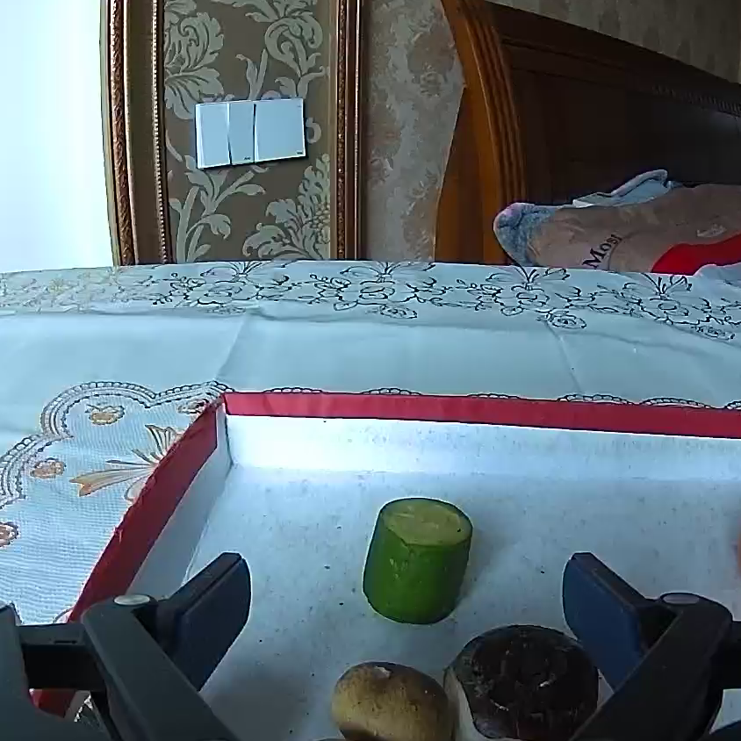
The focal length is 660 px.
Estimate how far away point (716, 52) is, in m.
1.99
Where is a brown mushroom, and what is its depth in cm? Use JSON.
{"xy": [393, 702], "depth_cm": 15.1}
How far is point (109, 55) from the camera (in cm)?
65.3
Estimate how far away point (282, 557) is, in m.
0.23
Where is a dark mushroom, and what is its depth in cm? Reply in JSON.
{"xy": [523, 682], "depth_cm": 15.8}
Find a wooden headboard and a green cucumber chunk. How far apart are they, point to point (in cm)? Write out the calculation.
Wooden headboard: at (591, 111), depth ≈ 131.8 cm
Green cucumber chunk: at (416, 560), depth ≈ 19.7 cm
Gap in the image plane ≈ 80.8 cm
Depth gap = 131.8 - 19.7 = 112.1 cm
Distance = √(gap in the image plane² + depth gap²) = √(80.8² + 112.1²) = 138.2 cm
